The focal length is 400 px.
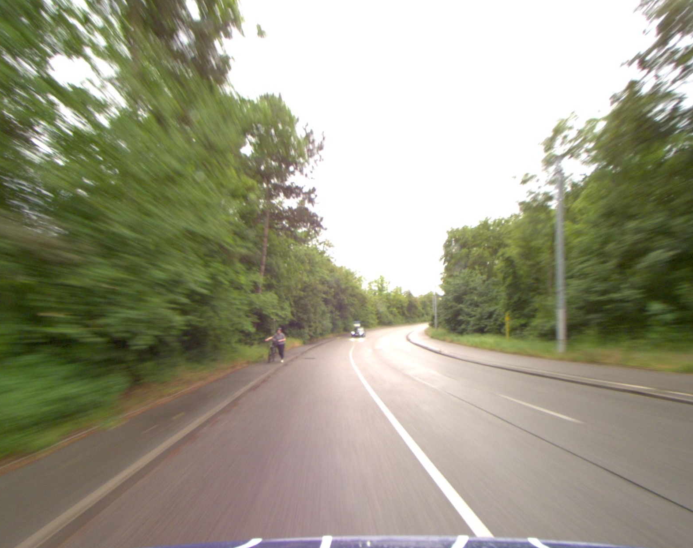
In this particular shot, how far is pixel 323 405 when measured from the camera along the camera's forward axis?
861 centimetres

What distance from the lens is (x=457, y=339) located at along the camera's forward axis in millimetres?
35633

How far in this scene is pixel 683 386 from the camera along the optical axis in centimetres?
982

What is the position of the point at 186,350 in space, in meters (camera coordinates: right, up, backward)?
(-5.39, -2.58, -13.01)

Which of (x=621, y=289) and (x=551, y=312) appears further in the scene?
(x=551, y=312)

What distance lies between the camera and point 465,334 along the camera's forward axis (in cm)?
3498

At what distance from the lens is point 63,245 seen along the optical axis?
6.88 metres

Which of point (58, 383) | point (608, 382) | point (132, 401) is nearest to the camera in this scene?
point (58, 383)

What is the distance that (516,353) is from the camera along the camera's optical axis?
2197 cm

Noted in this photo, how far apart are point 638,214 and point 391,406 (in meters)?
17.6

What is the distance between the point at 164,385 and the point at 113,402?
2.99m

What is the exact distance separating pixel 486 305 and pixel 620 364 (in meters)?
26.4

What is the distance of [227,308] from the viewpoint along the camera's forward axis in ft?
42.5

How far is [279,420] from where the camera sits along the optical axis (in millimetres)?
7273

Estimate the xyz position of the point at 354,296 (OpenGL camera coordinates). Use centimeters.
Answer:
(117, -370, -6407)

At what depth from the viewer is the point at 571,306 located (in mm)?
20103

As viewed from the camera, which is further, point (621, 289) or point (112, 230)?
point (621, 289)

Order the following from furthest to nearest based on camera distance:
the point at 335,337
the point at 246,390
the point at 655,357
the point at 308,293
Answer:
the point at 335,337
the point at 308,293
the point at 655,357
the point at 246,390

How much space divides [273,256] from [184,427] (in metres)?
22.2

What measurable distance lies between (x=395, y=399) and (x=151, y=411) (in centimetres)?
531

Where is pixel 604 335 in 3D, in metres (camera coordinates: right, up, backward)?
(11.42, -2.79, -18.23)

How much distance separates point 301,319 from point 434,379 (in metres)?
25.5

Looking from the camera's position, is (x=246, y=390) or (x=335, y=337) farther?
(x=335, y=337)
